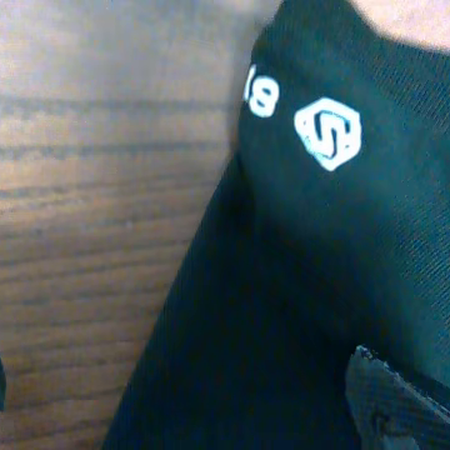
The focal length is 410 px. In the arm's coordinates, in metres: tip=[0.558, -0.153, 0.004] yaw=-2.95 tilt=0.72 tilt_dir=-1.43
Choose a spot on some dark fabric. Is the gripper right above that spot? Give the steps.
Dark fabric: at (396, 254)
Spot straight below the gripper: (172, 367)
Error right in the picture ≈ 0.059 m
Error up in the picture ≈ 0.028 m
Picture right, in the arm's axes = (cos(yaw), sin(yaw)) = (cos(-2.95), sin(-2.95)) = (-0.982, -0.190)
Picture up, in the arm's axes = (-sin(yaw), cos(yaw)) = (0.190, -0.982)
Move = error right × picture right + error up × picture up = 0.059 × (-0.982, -0.190) + 0.028 × (0.190, -0.982) = (-0.053, -0.039) m
Goal = tip + move = (0.558, -0.153) + (-0.053, -0.039) = (0.505, -0.192) m
Length of the move = √((-0.053)² + (-0.039)²) = 0.066 m
Lined up (within 0.02 m)? 0.066 ≥ 0.02, so no
